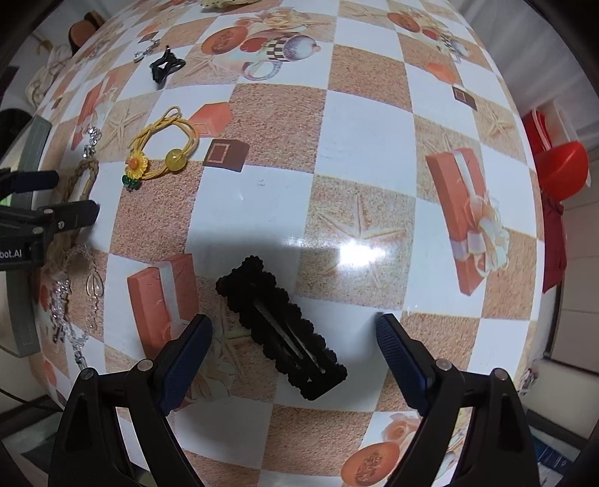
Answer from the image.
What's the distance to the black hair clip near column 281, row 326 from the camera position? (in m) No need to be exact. 0.11 metres
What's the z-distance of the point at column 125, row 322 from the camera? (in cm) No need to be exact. 12 centimetres
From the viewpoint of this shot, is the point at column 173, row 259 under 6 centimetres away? no
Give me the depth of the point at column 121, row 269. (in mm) 119 millimetres
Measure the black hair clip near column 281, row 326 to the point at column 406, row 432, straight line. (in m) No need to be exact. 0.12 metres
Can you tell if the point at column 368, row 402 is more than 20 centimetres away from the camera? no
